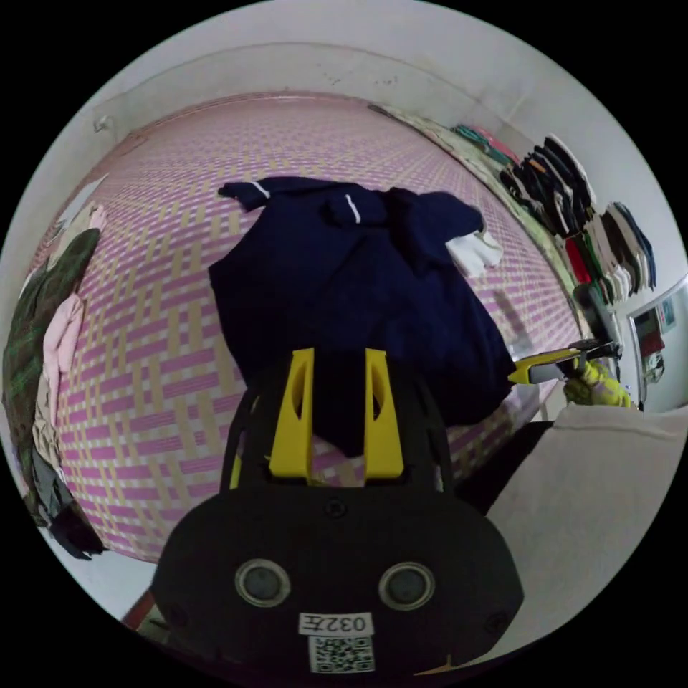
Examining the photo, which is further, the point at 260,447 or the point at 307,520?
the point at 260,447

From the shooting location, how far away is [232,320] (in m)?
0.182

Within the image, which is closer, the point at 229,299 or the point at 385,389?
the point at 385,389

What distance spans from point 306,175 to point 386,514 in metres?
0.429

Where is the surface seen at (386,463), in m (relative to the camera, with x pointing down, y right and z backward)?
(0.039, 0.014, -0.064)

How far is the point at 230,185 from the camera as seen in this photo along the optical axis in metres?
0.223

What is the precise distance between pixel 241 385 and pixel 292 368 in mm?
97

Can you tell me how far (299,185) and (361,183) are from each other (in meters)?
0.132

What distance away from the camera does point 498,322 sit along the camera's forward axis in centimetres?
27.7

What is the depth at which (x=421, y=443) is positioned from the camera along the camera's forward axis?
7.0 centimetres

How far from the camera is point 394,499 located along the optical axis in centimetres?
4.7

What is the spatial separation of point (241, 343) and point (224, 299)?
0.173 feet

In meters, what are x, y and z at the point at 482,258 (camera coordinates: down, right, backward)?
(-0.178, 0.262, -0.312)

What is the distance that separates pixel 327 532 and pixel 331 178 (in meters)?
0.430

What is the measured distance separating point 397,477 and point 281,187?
355 millimetres

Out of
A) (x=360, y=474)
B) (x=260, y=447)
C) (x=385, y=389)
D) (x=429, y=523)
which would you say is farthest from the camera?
(x=360, y=474)

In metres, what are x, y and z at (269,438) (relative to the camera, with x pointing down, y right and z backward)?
(0.034, -0.029, -0.071)

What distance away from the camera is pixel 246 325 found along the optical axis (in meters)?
0.182

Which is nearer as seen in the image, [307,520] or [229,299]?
[307,520]

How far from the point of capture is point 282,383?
0.314ft

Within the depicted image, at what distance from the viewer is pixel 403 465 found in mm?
64

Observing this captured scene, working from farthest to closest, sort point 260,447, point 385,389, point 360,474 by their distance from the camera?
point 360,474, point 385,389, point 260,447

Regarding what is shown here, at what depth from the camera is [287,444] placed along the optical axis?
0.069m
